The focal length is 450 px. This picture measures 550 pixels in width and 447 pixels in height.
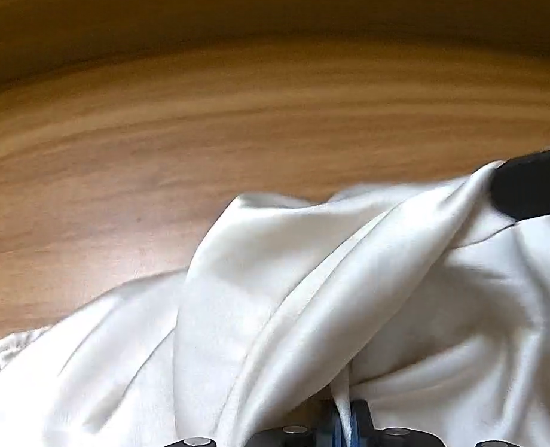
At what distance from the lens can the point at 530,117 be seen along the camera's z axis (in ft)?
1.050

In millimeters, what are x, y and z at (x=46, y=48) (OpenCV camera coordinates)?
(-196, -154, 326)

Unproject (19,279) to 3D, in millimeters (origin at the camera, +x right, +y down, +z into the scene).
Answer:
(-151, 26, 232)

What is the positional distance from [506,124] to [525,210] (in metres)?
0.216

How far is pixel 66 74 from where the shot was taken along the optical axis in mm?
336

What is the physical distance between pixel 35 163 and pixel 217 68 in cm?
15.0

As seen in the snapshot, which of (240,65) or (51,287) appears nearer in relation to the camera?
(51,287)

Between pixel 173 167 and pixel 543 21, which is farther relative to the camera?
pixel 543 21

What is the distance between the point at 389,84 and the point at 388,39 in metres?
0.068

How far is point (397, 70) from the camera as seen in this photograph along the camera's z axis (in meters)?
0.338

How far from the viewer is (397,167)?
27.9cm

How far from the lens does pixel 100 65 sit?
0.340 m

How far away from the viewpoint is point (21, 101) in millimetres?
320

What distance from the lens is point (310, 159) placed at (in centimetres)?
28.0

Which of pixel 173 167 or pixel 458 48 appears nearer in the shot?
pixel 173 167

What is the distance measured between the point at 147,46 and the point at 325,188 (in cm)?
20.8

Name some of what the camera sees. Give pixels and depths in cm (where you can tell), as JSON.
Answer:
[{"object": "crumpled white garment", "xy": [469, 340]}, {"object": "wooden table", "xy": [170, 137], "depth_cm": 29.0}]

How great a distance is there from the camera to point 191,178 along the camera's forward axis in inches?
10.65
